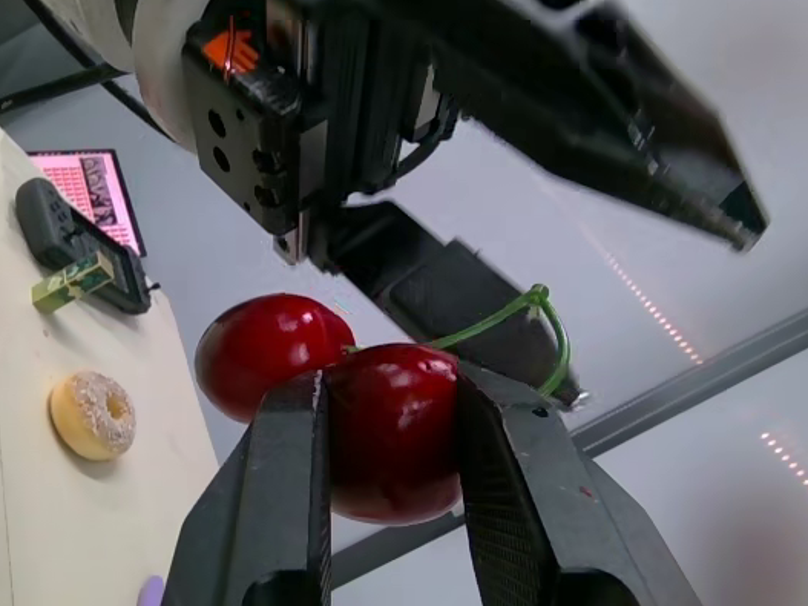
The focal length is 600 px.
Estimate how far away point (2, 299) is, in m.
0.476
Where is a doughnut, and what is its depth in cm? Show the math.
Position in the image: (94, 416)
Opposite edges: (73, 374), (114, 457)
Apparent span = √((114 - 73)² + (457 - 374)²) = 93 px
True span ≈ 7.2 cm
Distance = focal length · true span / apparent span = 600 · 7.2 / 93 = 46.5 cm
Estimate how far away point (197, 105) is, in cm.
12.5
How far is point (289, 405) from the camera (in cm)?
8.4
